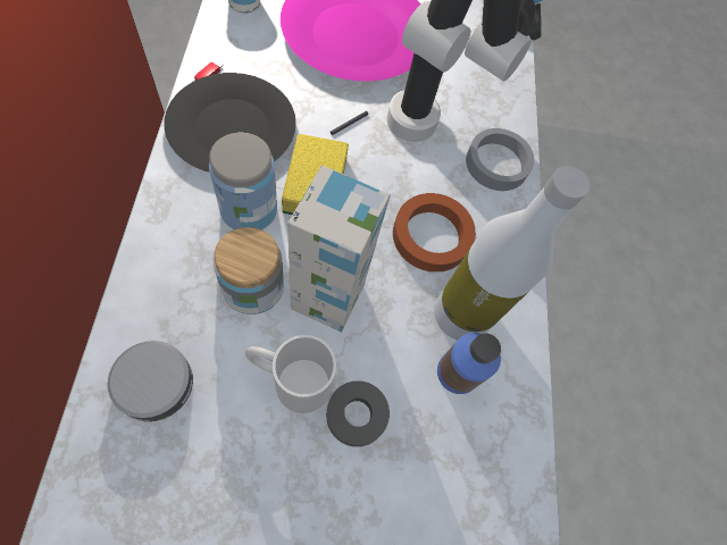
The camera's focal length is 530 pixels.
How far is the jar seen at column 243, row 181 from me, looking through this camera?
A: 14 inches
B: 23 inches
Answer:
B
Quick one: depth of the box seen at column 333, row 245?
A: 18 inches
B: 32 inches
Answer:
A
Looking at this photo, would you say the spot at pixel column 408, row 112 is nearer to the camera than the can seen at column 150, row 380?
A: No
B: Yes
Answer:
A
Nearer to camera: the spot at pixel column 370, row 42, or the spot at pixel column 140, row 134?
A: the spot at pixel column 140, row 134
B: the spot at pixel column 370, row 42
Answer:
B
What's the distance from my viewpoint to the spot at pixel column 379, row 330?
A: 26 inches
B: 110 inches
C: 13 inches
D: 54 inches
Answer:
A
How far away does the spot at pixel column 702, row 441 sit from the point where this was shot?
A: 288 inches
B: 612 inches
C: 64 inches
D: 136 inches
Answer:
C
